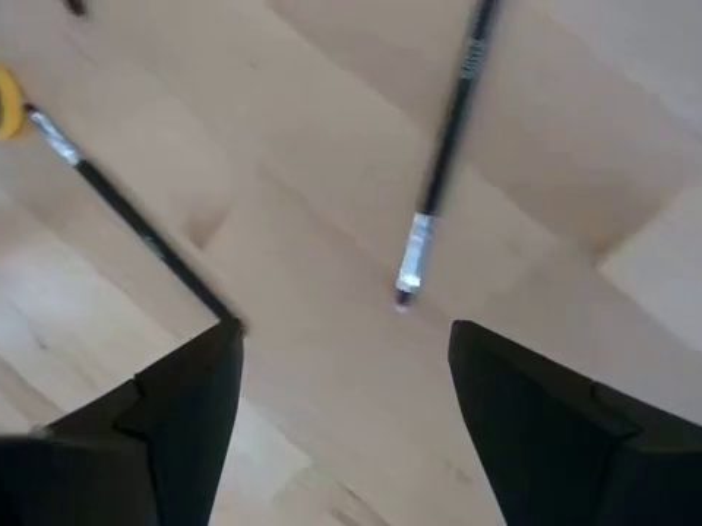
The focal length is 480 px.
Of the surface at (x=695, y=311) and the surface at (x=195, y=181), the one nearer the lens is the surface at (x=695, y=311).
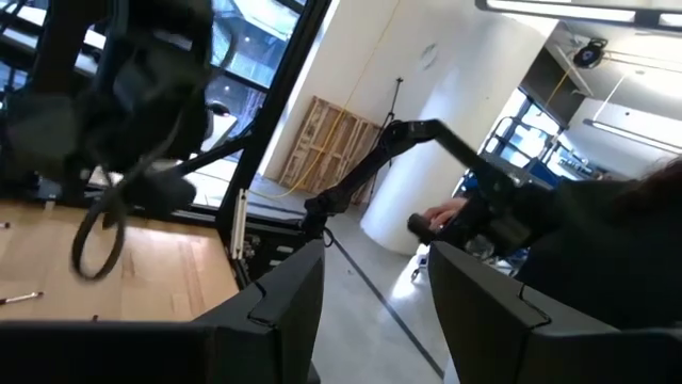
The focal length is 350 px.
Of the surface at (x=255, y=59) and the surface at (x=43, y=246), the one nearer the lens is the surface at (x=43, y=246).
